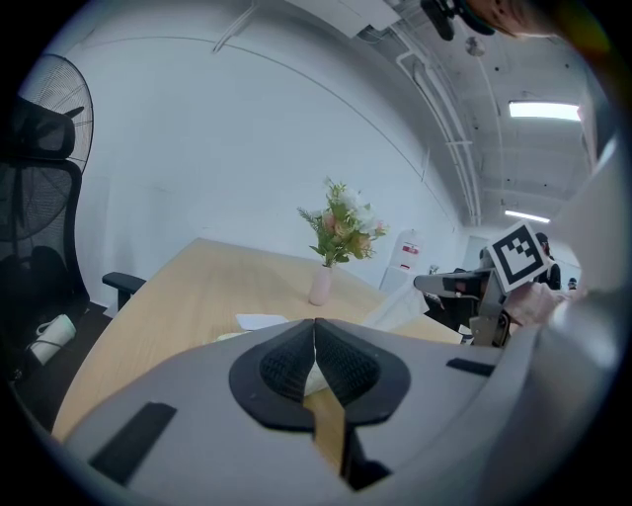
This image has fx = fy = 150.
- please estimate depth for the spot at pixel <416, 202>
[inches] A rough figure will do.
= 69
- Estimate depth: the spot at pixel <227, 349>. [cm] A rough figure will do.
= 6
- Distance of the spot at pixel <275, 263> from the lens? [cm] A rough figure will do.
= 76
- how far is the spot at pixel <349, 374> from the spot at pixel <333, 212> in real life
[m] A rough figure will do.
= 0.33
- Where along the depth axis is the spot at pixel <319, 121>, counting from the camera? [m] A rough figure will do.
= 0.91
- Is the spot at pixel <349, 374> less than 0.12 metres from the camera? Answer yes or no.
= yes
